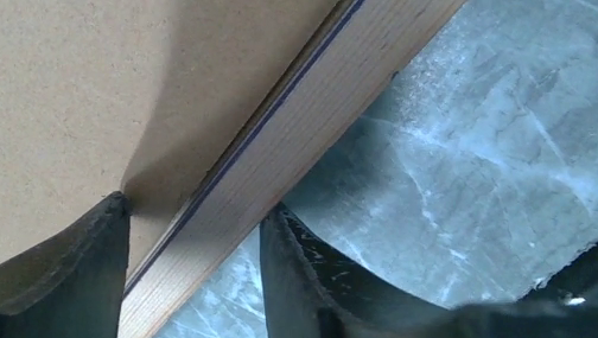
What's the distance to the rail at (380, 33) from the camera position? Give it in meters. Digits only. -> 0.107
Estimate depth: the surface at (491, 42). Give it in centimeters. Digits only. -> 12.2
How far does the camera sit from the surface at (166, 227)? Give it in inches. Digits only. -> 5.8
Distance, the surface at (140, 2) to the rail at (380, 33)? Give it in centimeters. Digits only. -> 5.4
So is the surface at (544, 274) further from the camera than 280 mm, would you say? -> no
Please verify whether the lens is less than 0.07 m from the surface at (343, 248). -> no
